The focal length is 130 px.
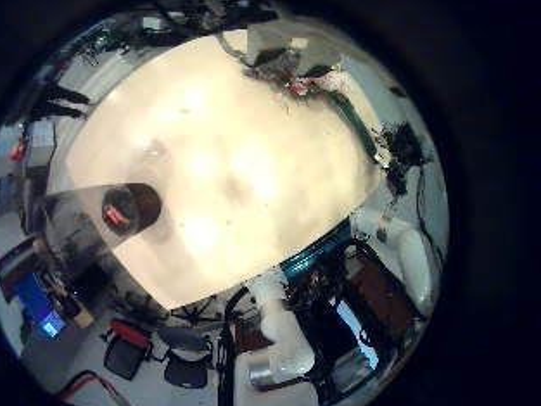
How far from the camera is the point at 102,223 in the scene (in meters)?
0.065

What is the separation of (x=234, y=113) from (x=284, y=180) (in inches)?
7.82

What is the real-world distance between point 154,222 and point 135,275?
23.7cm

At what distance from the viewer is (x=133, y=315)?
2.108 feet

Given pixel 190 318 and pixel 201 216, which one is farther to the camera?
pixel 190 318

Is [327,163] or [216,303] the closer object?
[327,163]

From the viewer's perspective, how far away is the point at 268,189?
12.72 inches

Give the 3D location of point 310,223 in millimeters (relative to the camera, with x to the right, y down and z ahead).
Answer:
(114, 55, 379)

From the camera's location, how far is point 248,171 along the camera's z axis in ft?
0.987

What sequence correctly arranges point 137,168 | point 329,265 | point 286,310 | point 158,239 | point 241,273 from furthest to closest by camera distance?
point 329,265
point 241,273
point 286,310
point 158,239
point 137,168

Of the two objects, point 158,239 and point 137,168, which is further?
point 158,239

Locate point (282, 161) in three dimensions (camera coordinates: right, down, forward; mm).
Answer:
(32, -100, 326)

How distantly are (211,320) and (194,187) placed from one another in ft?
5.263

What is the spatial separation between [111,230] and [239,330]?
6.258 feet

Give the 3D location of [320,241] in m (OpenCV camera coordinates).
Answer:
(0.189, 0.129, 0.477)

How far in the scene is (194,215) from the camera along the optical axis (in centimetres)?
26.9

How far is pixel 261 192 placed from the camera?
31.8 centimetres

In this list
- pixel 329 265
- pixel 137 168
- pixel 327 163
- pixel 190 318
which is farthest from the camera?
pixel 190 318

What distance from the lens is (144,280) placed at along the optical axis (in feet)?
0.740

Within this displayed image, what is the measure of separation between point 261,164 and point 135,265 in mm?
475

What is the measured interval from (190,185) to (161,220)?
0.396 feet

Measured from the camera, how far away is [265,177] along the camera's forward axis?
31.6cm

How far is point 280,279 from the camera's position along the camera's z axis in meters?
0.419
